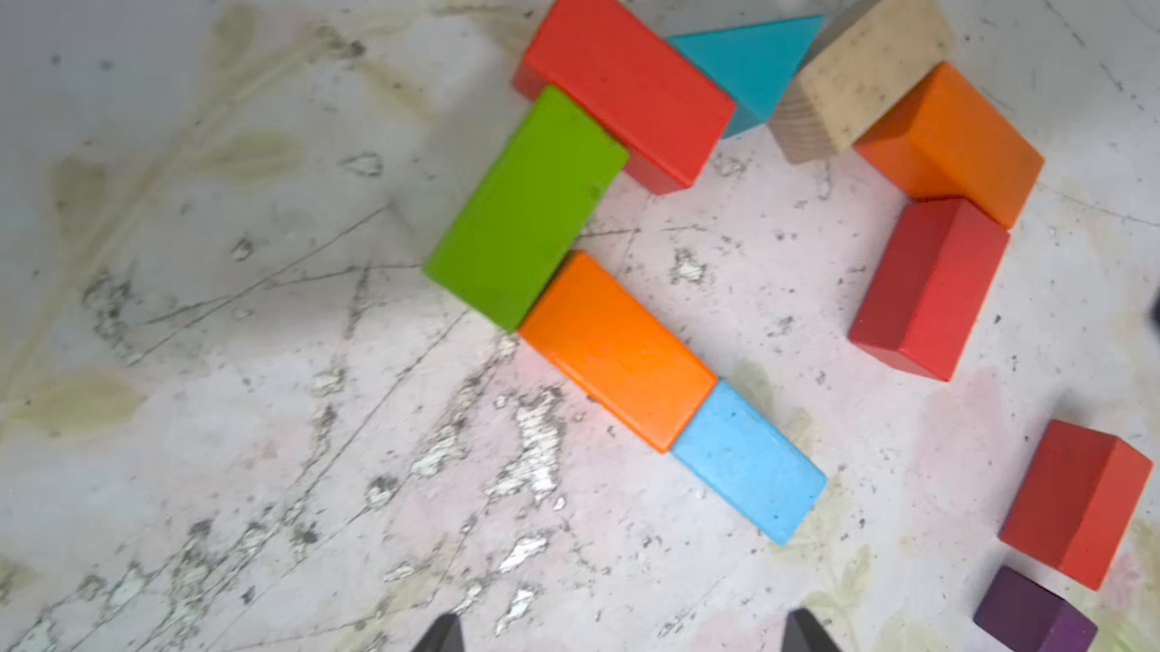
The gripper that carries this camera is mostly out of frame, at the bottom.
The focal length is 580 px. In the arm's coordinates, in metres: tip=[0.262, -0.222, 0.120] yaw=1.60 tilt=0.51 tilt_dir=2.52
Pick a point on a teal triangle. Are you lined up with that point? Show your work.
Teal triangle: at (749, 59)
Going straight down, the gripper lands at: (525, 456)
Error right in the picture ≈ 0.064 m
Error up in the picture ≈ 0.118 m
Picture right, in the arm's axes = (cos(yaw), sin(yaw)) = (cos(1.60), sin(1.60)) = (-0.029, 1.000)
Picture up, in the arm's axes = (-sin(yaw), cos(yaw)) = (-1.000, -0.029)
Move = error right · picture right + error up · picture up = 0.064 · (-0.029, 1.000) + 0.118 · (-1.000, -0.029) = (-0.120, 0.061) m
New position = tip + move = (0.262, -0.222) + (-0.120, 0.061) = (0.142, -0.161) m
Distance to move = √((-0.120)² + 0.061²) = 0.135 m
Lined up (within 0.02 m)? 0.135 ≥ 0.02, so no
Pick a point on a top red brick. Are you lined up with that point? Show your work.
Top red brick: at (627, 79)
Going straight down, the gripper lands at: (525, 456)
Error right in the picture ≈ 0.025 m
Error up in the picture ≈ 0.109 m
Picture right, in the arm's axes = (cos(yaw), sin(yaw)) = (cos(1.60), sin(1.60)) = (-0.029, 1.000)
Picture up, in the arm's axes = (-sin(yaw), cos(yaw)) = (-1.000, -0.029)
Move = error right · picture right + error up · picture up = 0.025 · (-0.029, 1.000) + 0.109 · (-1.000, -0.029) = (-0.110, 0.022) m
New position = tip + move = (0.262, -0.222) + (-0.110, 0.022) = (0.152, -0.200) m
Distance to move = √((-0.110)² + 0.022²) = 0.112 m
Lined up (within 0.02 m)? 0.112 ≥ 0.02, so no
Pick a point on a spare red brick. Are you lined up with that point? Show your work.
Spare red brick: at (1075, 500)
Going straight down, the gripper lands at: (525, 456)
Error right in the picture ≈ 0.233 m
Error up in the picture ≈ -0.034 m
Picture right, in the arm's axes = (cos(yaw), sin(yaw)) = (cos(1.60), sin(1.60)) = (-0.029, 1.000)
Picture up, in the arm's axes = (-sin(yaw), cos(yaw)) = (-1.000, -0.029)
Move = error right · picture right + error up · picture up = 0.233 · (-0.029, 1.000) + (-0.034) · (-1.000, -0.029) = (0.027, 0.234) m
New position = tip + move = (0.262, -0.222) + (0.027, 0.234) = (0.289, 0.012) m
Distance to move = √(0.027² + 0.234²) = 0.236 m
Lined up (within 0.02 m)? 0.236 ≥ 0.02, so no
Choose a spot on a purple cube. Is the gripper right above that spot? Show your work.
Purple cube: at (1035, 624)
Going straight down, the gripper lands at: (525, 456)
Error right in the picture ≈ 0.217 m
Error up in the picture ≈ -0.085 m
Picture right, in the arm's axes = (cos(yaw), sin(yaw)) = (cos(1.60), sin(1.60)) = (-0.029, 1.000)
Picture up, in the arm's axes = (-sin(yaw), cos(yaw)) = (-1.000, -0.029)
Move = error right · picture right + error up · picture up = 0.217 · (-0.029, 1.000) + (-0.085) · (-1.000, -0.029) = (0.079, 0.219) m
New position = tip + move = (0.262, -0.222) + (0.079, 0.219) = (0.341, -0.003) m
Distance to move = √(0.079² + 0.219²) = 0.233 m
Lined up (within 0.02 m)? 0.233 ≥ 0.02, so no
